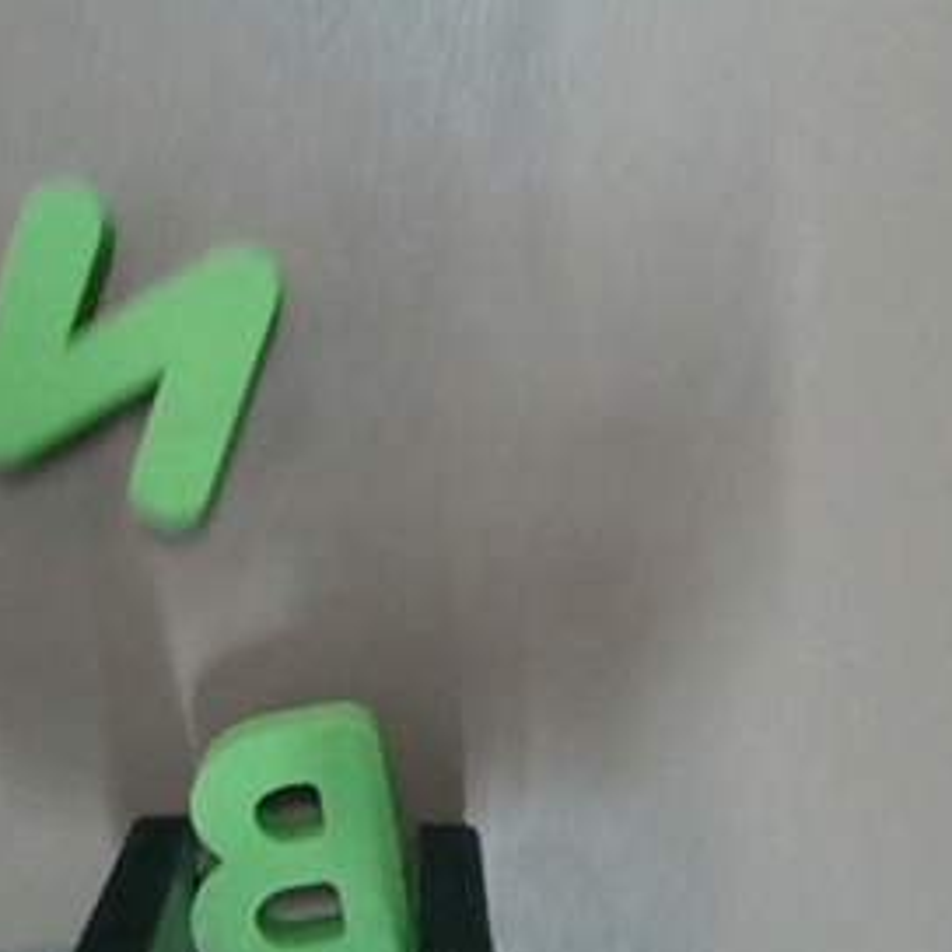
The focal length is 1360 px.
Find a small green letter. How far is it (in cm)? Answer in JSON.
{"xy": [288, 792], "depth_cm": 15.9}
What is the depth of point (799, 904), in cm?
16.7
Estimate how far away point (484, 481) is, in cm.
16.0
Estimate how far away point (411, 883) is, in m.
0.161
